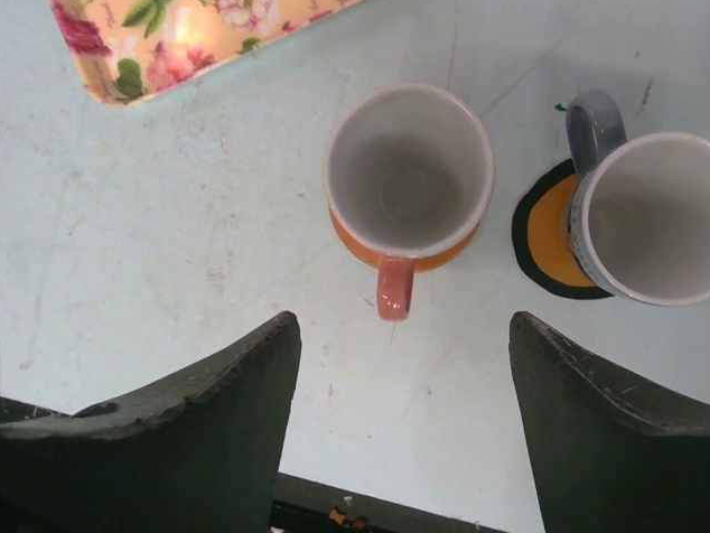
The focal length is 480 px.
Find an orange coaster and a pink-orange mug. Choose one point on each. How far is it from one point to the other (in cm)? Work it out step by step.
Orange coaster: at (541, 231), depth ≈ 28.0 cm
Pink-orange mug: at (409, 162), depth ≈ 27.3 cm
Gap across the image ≈ 8.6 cm
Depth gap = 28.0 - 27.3 = 0.7 cm
Distance = √(gap across the image² + depth gap²) = √(8.6² + 0.7²) = 8.6 cm
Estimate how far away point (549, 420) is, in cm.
10.7
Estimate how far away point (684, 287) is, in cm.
19.5
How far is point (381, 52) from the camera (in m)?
0.285
